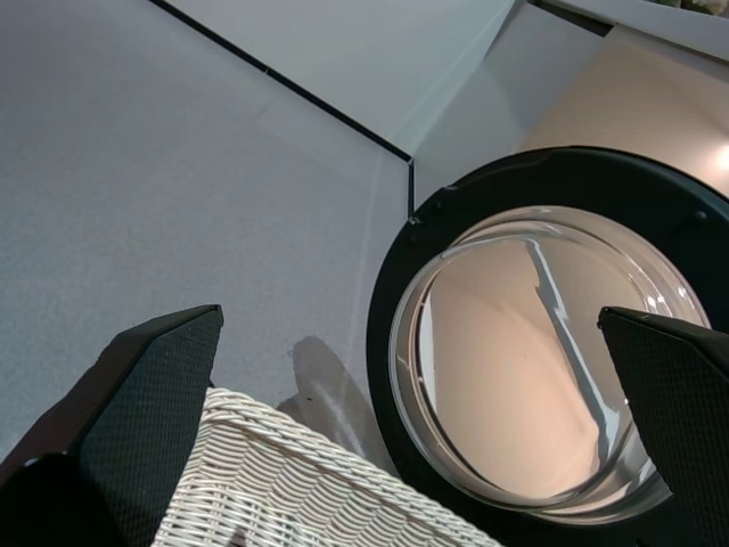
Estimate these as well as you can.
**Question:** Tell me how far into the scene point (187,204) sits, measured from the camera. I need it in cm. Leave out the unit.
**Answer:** 94

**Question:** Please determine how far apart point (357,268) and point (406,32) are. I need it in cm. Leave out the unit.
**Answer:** 93

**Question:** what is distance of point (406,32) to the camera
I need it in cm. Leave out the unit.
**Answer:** 153

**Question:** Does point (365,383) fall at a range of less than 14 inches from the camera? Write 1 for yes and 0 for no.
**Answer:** 0

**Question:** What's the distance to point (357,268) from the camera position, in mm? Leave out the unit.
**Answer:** 1128

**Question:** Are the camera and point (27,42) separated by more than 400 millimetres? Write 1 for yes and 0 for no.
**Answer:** 1

